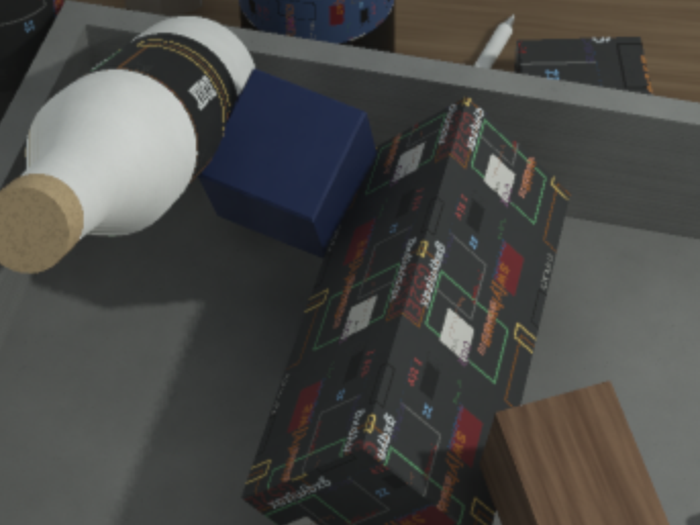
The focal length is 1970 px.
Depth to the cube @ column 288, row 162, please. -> Approx. 81.0 centimetres
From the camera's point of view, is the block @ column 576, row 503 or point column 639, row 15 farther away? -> Point column 639, row 15
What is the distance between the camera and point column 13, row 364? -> Approx. 86.2 centimetres
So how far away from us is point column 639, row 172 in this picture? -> Approx. 88.3 centimetres
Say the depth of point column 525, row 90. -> Approx. 86.8 centimetres
